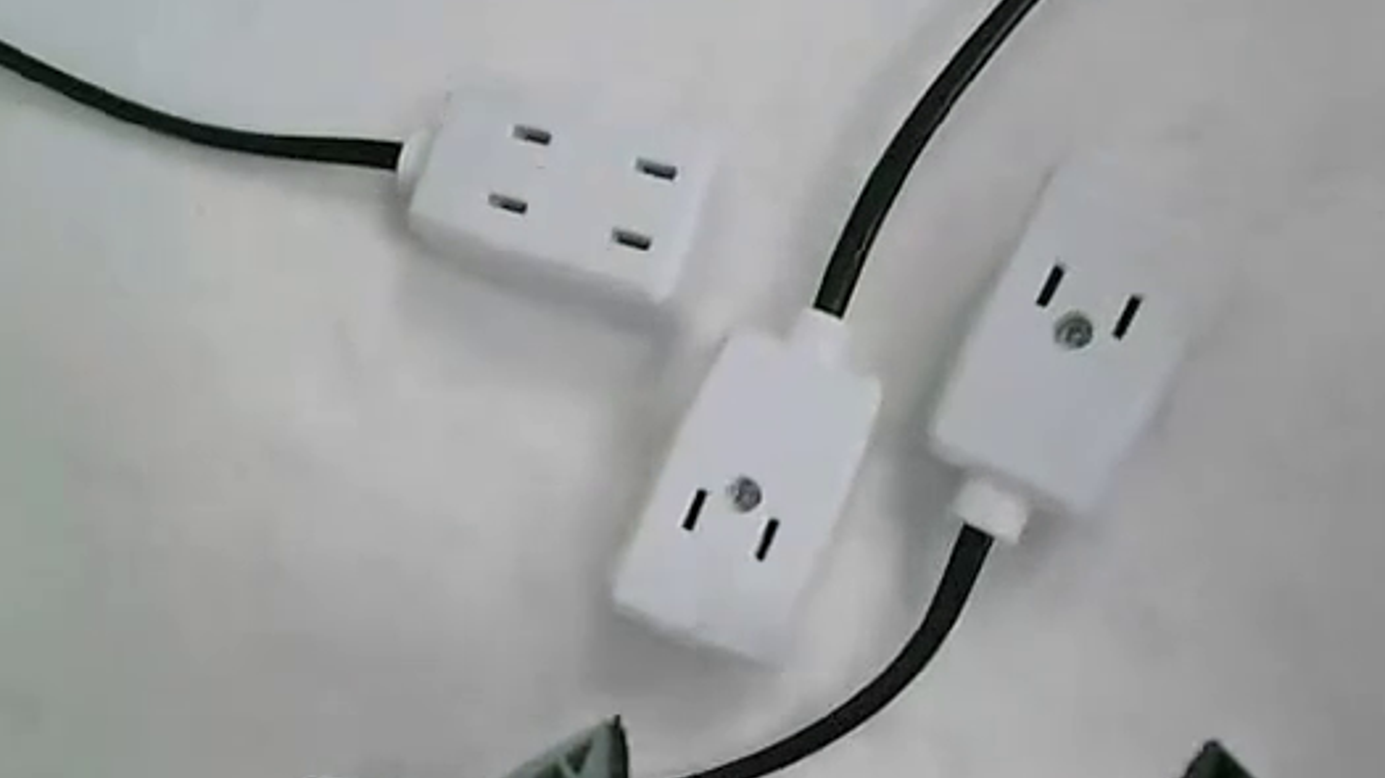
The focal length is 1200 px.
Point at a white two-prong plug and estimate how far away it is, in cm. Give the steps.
Location: (724, 557)
Edge pixels: (687, 640), (824, 318)
Size in pixels = sqrt((824 - 687)**2 + (640 - 318)**2) = 350 px
True size ~ 4.9 cm
Distance = focal length * true size / size in pixels = 1200 * 4.9 / 350 = 16.8 cm
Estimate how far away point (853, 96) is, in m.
0.183
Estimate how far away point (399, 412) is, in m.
0.189
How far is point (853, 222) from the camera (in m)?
0.174
